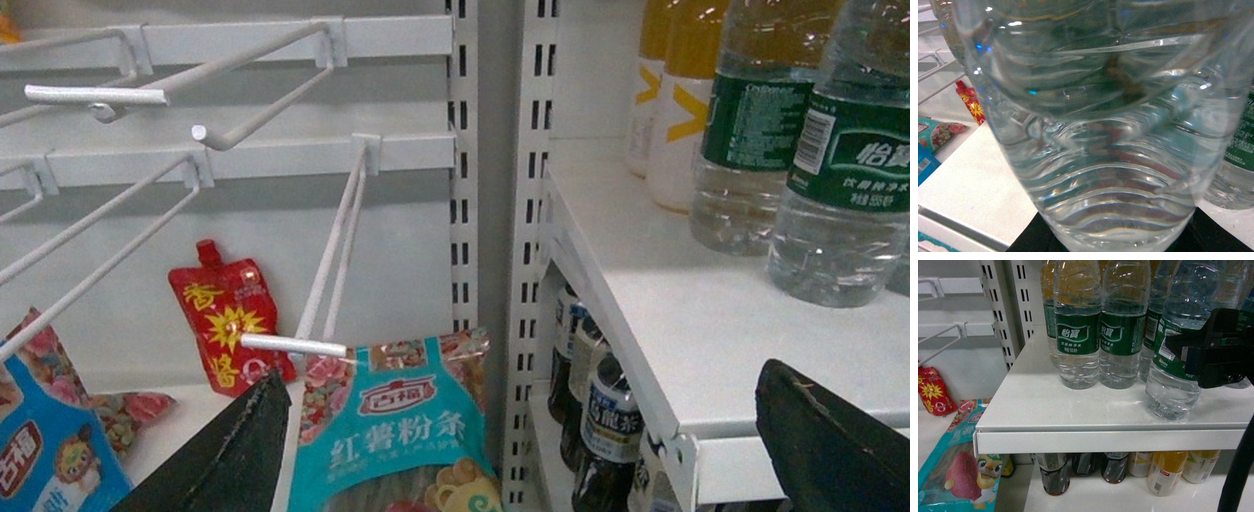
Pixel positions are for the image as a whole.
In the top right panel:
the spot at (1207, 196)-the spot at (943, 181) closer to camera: the spot at (1207, 196)
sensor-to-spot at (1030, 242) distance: 6 cm
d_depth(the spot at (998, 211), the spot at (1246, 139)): 10 cm
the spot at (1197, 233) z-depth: 6 cm
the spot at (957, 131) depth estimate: 70 cm
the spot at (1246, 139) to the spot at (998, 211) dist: 22 cm
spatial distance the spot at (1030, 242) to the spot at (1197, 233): 5 cm
